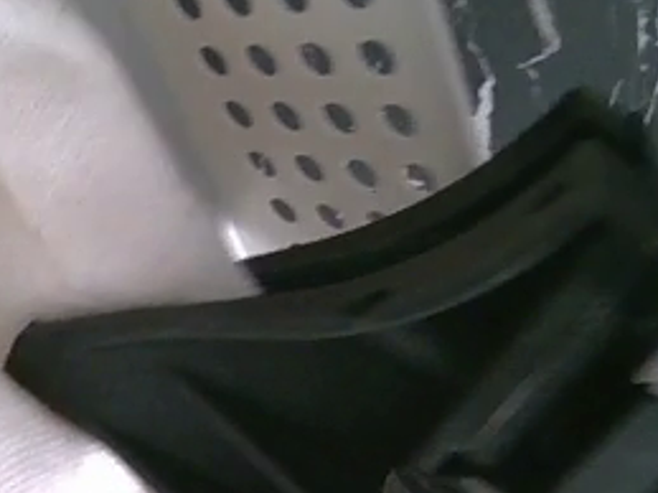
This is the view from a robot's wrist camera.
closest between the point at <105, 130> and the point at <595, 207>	the point at <595, 207>
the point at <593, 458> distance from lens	15.5 centimeters
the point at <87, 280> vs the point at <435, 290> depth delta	3.3 centimeters
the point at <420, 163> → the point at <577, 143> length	4.5 centimeters
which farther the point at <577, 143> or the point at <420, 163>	the point at <420, 163>
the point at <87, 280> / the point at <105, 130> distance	3.0 centimeters
